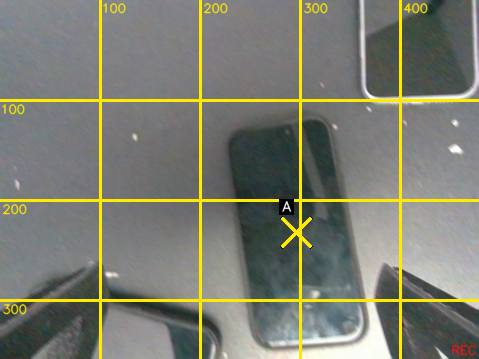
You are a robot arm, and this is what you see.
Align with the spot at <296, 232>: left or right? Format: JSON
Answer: {"answer": "right"}
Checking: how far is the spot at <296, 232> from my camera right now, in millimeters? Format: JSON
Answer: {"answer_mm": 204}
